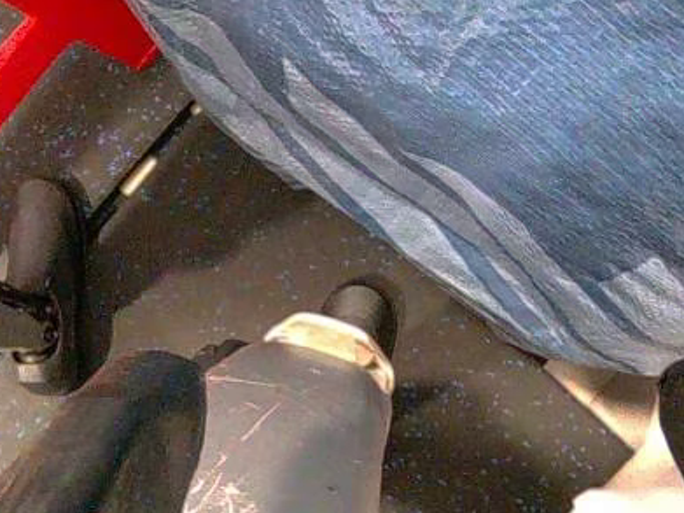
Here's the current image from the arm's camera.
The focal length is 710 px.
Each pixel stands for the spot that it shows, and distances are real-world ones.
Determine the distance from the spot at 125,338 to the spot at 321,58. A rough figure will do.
around 50 centimetres

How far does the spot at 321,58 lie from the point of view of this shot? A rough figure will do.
around 21 centimetres

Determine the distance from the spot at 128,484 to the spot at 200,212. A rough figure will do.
around 58 centimetres

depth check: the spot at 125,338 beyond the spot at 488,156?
yes

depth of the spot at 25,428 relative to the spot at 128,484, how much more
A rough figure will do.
around 59 centimetres

